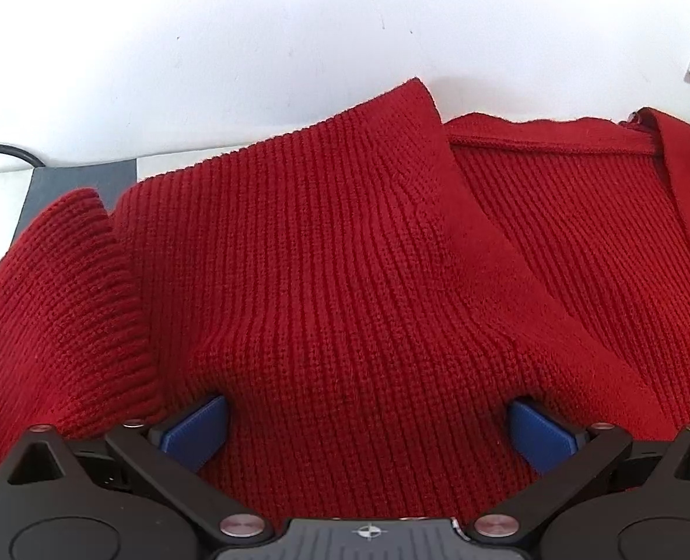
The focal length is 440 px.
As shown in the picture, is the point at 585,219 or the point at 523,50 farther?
the point at 523,50

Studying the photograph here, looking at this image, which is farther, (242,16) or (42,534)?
(242,16)

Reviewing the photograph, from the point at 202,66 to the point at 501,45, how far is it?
7.20 inches

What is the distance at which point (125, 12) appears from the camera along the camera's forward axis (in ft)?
0.64

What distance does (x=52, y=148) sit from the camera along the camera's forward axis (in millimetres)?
252

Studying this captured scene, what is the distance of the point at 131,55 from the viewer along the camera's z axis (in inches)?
8.50

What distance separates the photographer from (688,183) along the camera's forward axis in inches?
8.09

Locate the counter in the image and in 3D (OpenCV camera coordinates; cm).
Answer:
(74, 173), at (-18.9, -7.5, 25.6)

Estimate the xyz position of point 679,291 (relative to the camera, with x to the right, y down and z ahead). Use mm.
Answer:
(165, 4, 170)

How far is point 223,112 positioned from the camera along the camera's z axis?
257mm

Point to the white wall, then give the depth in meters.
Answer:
(249, 16), 0.210 meters

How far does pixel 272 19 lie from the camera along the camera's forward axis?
21.4 centimetres

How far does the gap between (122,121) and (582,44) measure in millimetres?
309

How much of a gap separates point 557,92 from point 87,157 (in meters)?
0.33

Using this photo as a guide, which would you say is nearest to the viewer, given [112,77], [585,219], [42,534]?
[42,534]

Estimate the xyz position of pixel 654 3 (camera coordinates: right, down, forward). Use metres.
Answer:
(0.204, -0.192, 0.194)

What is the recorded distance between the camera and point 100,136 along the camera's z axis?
0.26 metres

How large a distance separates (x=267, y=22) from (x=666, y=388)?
0.28 metres

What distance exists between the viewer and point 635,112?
250 millimetres

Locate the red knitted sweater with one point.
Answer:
[366,272]
